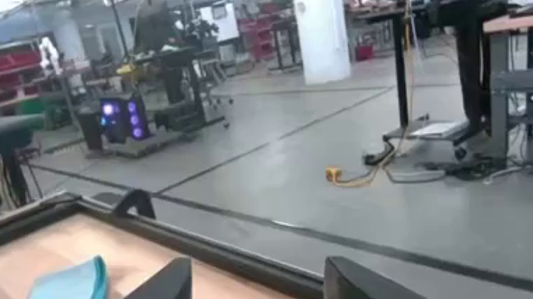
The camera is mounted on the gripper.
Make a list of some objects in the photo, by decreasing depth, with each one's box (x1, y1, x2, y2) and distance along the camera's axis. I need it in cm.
- white pillar: [53, 10, 86, 60], 550.8 cm
- computer with purple lights: [101, 97, 150, 143], 505.4 cm

